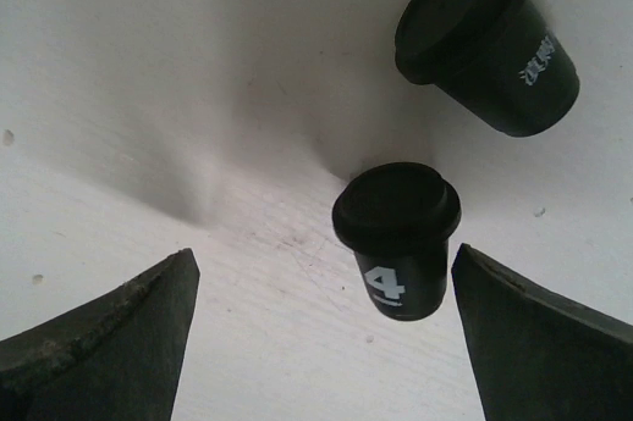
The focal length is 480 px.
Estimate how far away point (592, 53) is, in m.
0.138
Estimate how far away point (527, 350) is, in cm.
9.6
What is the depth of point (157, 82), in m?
0.145
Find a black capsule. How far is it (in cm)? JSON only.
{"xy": [397, 212], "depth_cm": 13.1}
